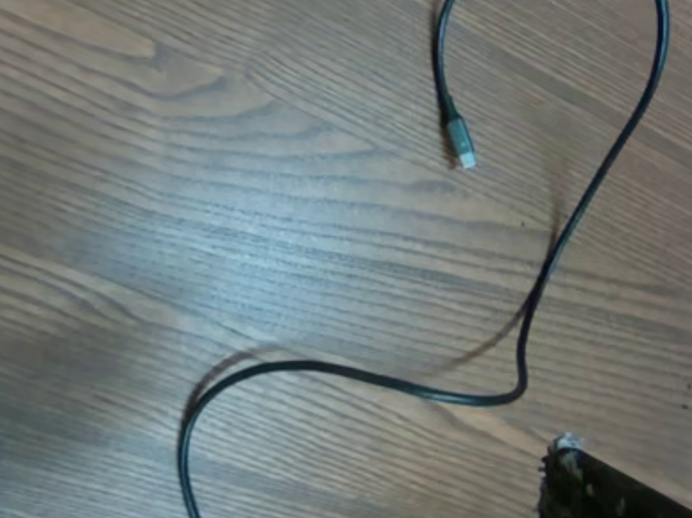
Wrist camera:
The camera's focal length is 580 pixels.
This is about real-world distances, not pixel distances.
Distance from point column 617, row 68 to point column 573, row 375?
8 inches

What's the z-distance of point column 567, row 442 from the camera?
15 inches

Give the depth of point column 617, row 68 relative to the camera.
16 inches

